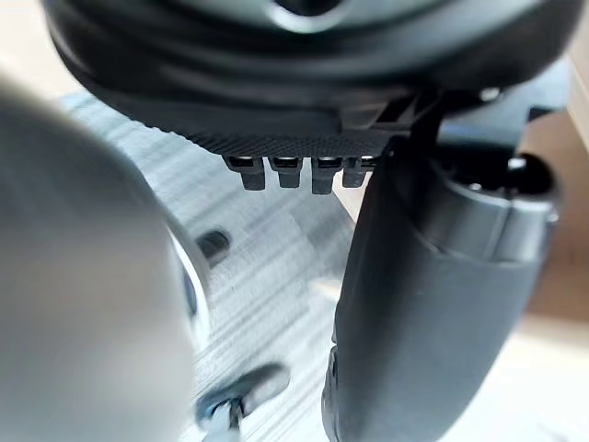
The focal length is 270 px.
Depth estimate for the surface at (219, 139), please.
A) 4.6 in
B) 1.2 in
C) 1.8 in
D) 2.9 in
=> D)
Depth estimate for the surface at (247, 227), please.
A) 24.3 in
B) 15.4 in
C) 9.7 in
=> A)
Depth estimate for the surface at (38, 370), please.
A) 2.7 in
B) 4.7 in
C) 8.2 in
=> B)
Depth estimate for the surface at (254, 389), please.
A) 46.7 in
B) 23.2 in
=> B)
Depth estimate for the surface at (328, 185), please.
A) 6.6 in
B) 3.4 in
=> A)
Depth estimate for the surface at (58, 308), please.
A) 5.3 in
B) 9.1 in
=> A)
